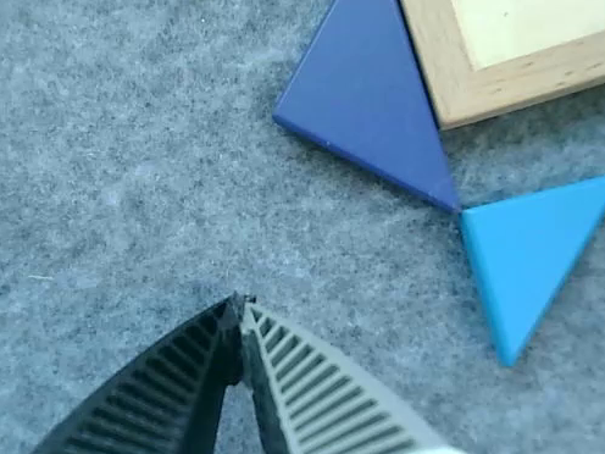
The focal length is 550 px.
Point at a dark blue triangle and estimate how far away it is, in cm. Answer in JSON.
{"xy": [370, 95], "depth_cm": 12.2}
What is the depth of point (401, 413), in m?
0.086
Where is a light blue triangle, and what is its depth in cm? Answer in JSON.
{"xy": [527, 249], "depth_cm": 11.4}
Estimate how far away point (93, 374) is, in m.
0.139
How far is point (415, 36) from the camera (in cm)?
12.1
